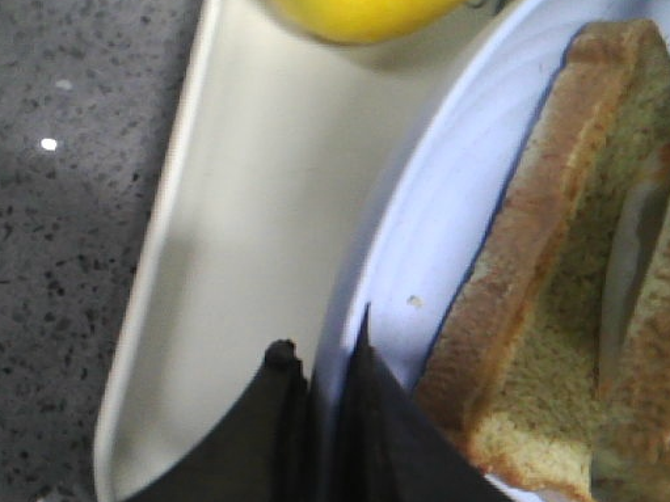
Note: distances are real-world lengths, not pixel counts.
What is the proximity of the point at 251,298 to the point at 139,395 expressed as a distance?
3.9 centimetres

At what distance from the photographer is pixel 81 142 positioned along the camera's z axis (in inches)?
6.07

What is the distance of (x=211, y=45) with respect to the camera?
0.17 m

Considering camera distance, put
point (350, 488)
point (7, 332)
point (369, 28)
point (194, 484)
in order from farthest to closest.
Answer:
point (369, 28), point (7, 332), point (350, 488), point (194, 484)

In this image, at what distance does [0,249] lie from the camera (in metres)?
0.14

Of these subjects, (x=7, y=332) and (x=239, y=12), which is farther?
(x=239, y=12)

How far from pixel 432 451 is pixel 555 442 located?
0.238 feet

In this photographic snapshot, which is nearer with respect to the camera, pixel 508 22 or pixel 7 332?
pixel 508 22

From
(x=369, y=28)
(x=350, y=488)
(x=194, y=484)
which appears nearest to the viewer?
(x=194, y=484)

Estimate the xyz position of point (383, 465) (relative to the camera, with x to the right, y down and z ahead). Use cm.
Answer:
(0.6, 2.6, 7.8)

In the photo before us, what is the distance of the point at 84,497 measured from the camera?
0.15m

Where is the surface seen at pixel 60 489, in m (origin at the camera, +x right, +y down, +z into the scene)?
(-0.063, 0.054, 0.148)

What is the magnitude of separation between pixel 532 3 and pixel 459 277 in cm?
6.0

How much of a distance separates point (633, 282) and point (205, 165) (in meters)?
0.11

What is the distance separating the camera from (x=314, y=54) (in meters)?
0.19

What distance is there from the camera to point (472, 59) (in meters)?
0.12

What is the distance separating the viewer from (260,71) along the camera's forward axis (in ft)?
0.60

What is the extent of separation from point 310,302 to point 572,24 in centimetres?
10.0

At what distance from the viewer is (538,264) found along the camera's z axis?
140 mm

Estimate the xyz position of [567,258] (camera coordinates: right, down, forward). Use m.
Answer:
(0.051, 0.002, 0.144)

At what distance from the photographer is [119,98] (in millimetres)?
160

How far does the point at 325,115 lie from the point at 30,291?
96mm

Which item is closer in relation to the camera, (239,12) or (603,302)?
(603,302)
